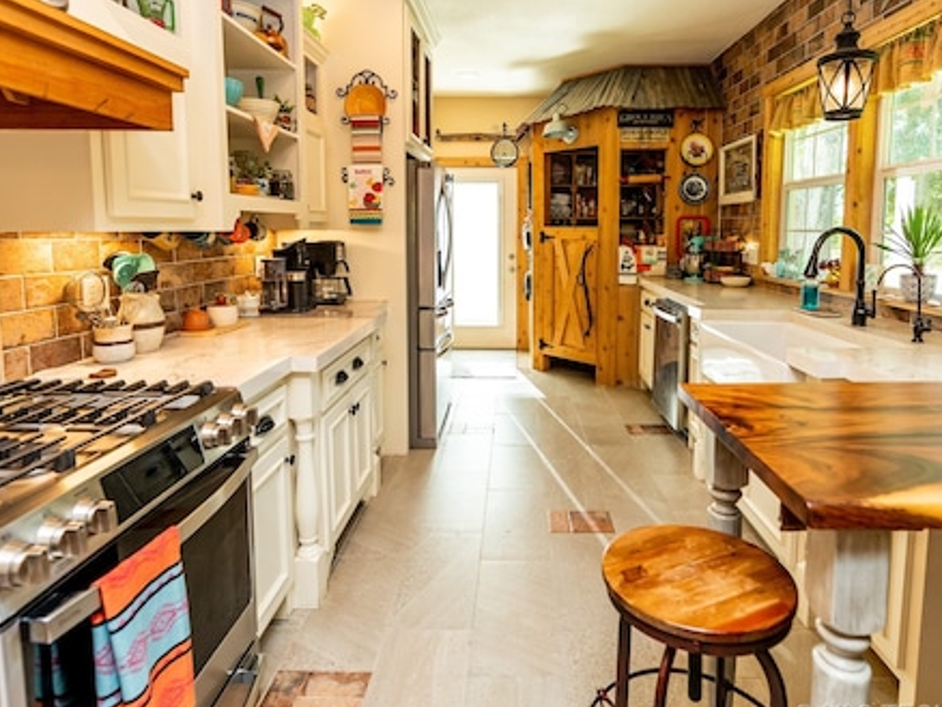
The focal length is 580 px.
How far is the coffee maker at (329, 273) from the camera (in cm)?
315.8
